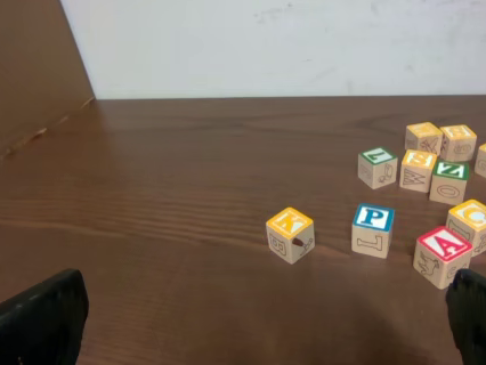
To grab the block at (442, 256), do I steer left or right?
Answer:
Right
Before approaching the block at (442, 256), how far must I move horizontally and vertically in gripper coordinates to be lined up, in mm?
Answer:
129 mm right, 107 mm down
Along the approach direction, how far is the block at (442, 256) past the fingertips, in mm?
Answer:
138 mm
